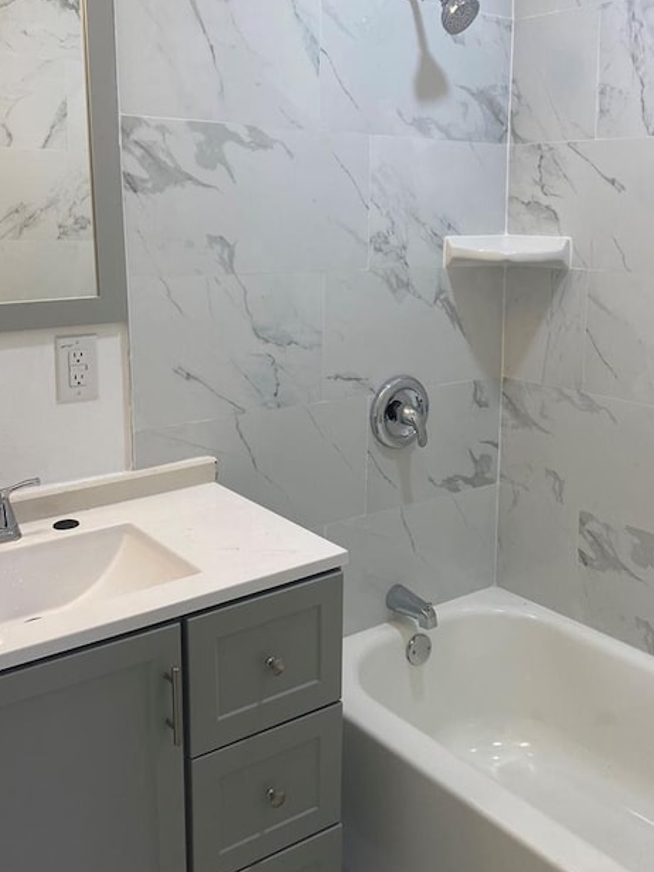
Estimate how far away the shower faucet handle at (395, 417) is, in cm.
217.2
